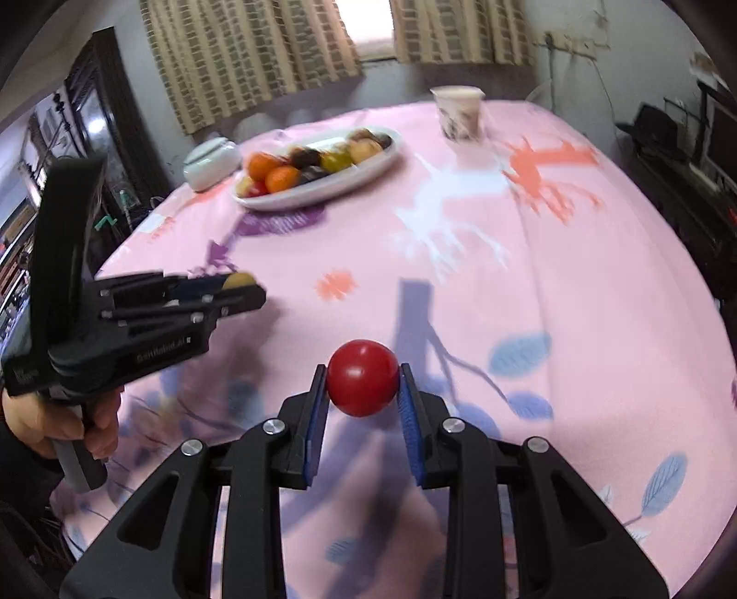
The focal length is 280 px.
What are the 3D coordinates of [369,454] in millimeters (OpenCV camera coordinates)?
(2, 80, 133)

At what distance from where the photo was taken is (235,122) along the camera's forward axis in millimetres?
1047

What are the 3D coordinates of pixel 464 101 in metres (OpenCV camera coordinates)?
(0.130, -0.262, 0.287)

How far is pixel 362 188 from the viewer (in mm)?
317

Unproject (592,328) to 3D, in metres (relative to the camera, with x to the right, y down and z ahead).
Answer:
(0.145, 0.017, 0.137)

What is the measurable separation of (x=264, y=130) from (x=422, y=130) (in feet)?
3.264

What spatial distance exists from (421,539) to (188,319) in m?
0.153

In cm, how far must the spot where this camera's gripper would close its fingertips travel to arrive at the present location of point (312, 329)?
8.1

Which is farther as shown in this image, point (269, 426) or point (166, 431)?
point (166, 431)

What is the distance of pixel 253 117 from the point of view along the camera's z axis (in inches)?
40.11

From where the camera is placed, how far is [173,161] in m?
1.243

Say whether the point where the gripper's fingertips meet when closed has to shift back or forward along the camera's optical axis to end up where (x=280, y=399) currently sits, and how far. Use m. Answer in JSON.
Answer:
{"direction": "forward", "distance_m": 0.037}

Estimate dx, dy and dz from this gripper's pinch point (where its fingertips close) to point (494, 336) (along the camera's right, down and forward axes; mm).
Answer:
(78, -15, 31)

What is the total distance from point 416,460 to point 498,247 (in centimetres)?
18.4

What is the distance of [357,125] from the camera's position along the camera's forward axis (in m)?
0.500

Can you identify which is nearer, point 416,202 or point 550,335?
point 550,335

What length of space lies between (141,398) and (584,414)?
12.97 inches

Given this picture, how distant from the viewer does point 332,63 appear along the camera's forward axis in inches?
29.16

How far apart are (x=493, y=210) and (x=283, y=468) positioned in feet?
0.827

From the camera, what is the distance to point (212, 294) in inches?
6.20

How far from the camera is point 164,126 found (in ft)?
3.483

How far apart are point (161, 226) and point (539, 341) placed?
2.011 feet

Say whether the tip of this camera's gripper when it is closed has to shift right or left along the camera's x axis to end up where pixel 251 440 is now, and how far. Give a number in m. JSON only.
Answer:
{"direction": "left", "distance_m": 0.032}

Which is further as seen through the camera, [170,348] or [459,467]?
[170,348]

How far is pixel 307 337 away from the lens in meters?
0.194

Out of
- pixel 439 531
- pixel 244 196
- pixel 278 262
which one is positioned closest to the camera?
pixel 439 531

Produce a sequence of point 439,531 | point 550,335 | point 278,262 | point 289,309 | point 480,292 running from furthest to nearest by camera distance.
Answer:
point 278,262 > point 289,309 > point 480,292 > point 550,335 > point 439,531
